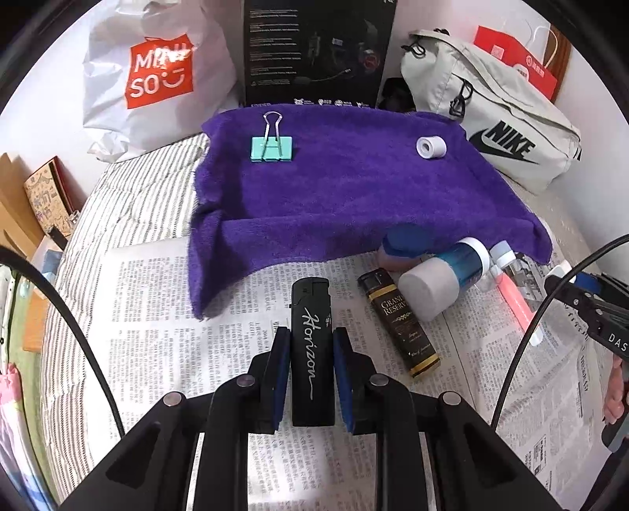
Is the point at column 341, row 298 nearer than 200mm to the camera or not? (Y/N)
Y
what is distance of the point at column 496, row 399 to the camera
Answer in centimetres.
12cm
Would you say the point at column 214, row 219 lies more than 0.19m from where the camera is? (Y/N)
N
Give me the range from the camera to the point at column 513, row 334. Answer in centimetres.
15cm
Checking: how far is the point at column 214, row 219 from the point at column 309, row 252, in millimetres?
67mm
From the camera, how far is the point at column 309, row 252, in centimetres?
16cm
